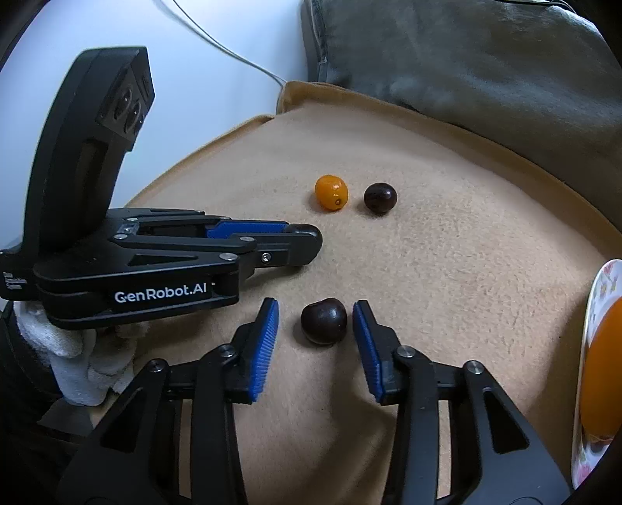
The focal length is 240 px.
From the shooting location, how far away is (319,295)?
0.140 metres

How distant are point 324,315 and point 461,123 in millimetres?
223

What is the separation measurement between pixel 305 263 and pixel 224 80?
0.260 meters

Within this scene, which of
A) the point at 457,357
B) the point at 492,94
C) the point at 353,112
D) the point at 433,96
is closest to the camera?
the point at 457,357

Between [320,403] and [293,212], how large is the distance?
0.134 meters

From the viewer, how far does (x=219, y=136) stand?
10.96 inches

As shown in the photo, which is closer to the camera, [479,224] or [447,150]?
[479,224]

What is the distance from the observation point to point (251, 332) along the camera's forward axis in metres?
0.092

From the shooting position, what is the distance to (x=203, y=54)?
19.5 centimetres

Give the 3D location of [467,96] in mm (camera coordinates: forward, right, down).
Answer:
(153, 141, -136)

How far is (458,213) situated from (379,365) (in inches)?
5.21

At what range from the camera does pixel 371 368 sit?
3.07 inches

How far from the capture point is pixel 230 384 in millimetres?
65

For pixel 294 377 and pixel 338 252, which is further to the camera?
pixel 338 252

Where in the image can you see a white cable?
[233,51]

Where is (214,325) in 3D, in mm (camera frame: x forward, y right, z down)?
(136, -62, 50)

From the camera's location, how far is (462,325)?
109mm

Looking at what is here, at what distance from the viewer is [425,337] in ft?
0.365
